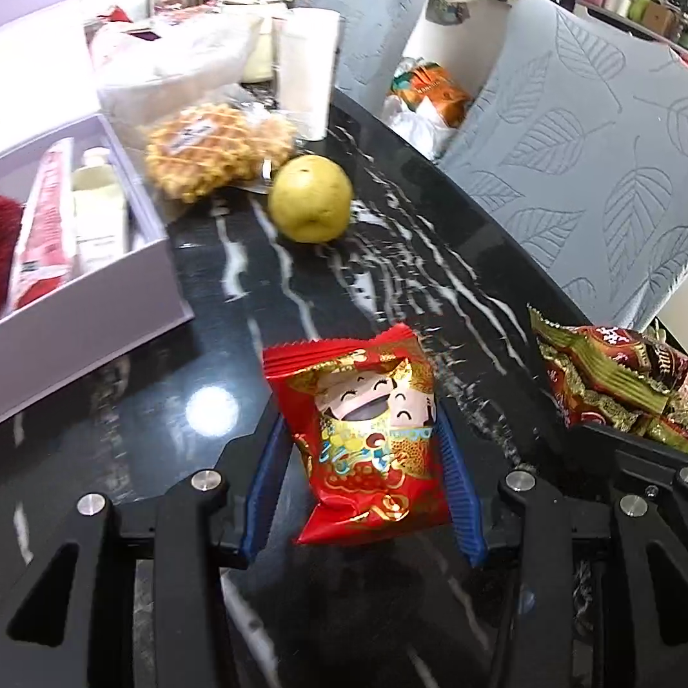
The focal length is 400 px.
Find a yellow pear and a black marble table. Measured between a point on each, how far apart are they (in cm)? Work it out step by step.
Yellow pear: at (311, 198), depth ≈ 22.5 cm
Black marble table: at (245, 279), depth ≈ 23.5 cm
Offset across the image ≈ 6.2 cm
Depth offset = 23.5 - 22.5 = 1.0 cm
Total distance = √(offset across the image² + depth offset²) = √(6.2² + 1.0²) = 6.3 cm
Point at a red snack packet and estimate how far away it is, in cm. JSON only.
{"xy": [367, 447], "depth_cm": 9.7}
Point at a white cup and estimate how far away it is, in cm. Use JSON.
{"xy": [306, 66], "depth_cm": 30.9}
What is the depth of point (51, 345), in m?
0.150
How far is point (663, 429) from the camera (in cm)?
10.3
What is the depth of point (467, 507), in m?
0.074
